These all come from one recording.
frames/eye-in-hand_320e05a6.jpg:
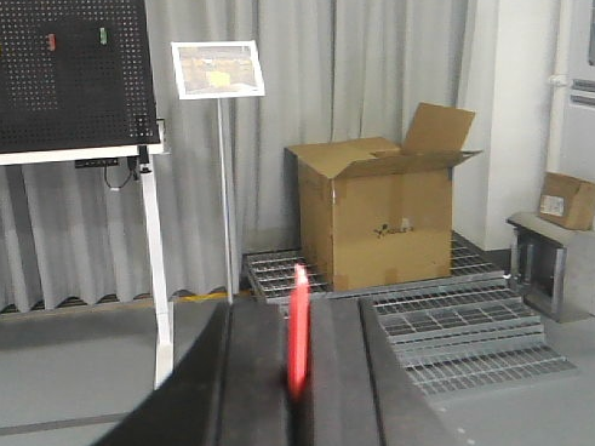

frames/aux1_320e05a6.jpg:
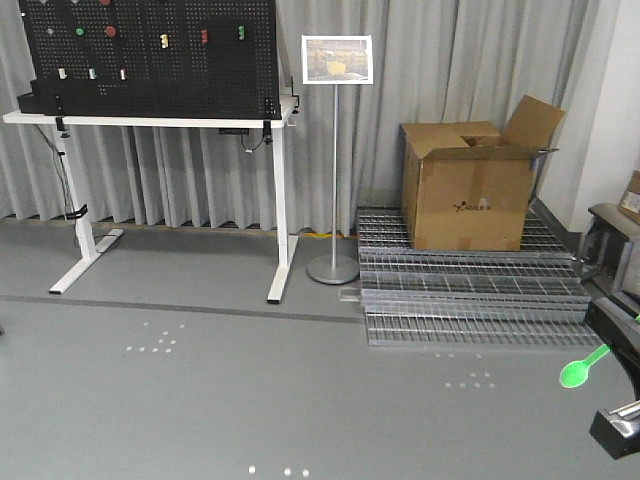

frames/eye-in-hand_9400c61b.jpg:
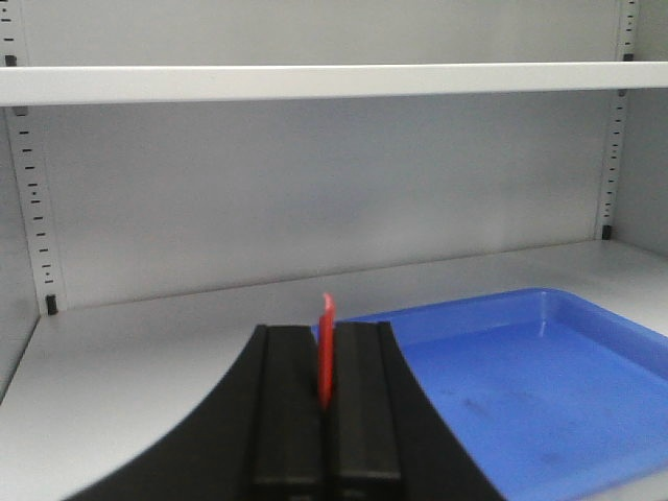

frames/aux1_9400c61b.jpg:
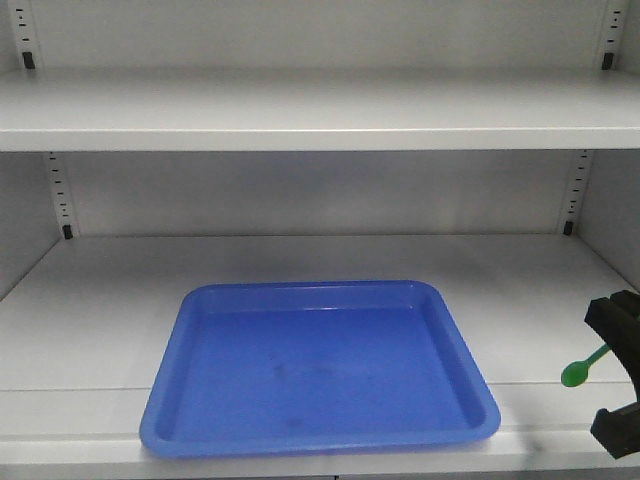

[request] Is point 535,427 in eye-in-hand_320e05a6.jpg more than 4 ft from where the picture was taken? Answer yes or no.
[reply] Yes.
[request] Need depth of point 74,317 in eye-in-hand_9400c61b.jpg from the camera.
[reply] 2.0 ft.
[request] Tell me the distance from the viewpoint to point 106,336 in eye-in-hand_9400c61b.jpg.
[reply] 1.9 ft.
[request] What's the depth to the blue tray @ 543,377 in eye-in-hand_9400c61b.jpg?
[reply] 1.6 ft.
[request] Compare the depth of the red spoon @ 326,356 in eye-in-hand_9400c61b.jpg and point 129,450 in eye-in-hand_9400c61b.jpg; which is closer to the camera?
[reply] The red spoon @ 326,356 in eye-in-hand_9400c61b.jpg.
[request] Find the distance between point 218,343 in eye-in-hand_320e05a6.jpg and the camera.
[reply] 0.3 ft.
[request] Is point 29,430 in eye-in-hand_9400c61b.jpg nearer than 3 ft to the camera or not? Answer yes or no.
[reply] Yes.
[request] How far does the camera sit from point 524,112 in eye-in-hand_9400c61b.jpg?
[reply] 2.6 ft.
